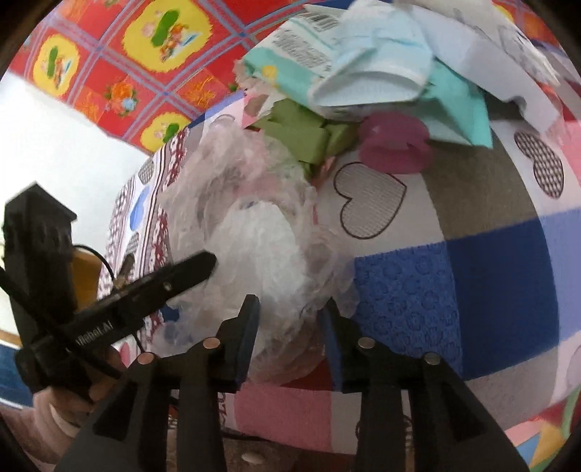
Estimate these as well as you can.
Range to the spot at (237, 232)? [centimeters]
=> 13.4
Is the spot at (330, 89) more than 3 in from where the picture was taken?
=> yes
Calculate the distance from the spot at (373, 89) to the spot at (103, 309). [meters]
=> 0.159
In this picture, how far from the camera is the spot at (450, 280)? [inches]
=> 3.8
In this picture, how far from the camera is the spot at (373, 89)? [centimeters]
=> 8.0
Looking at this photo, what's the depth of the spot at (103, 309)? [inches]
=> 2.8
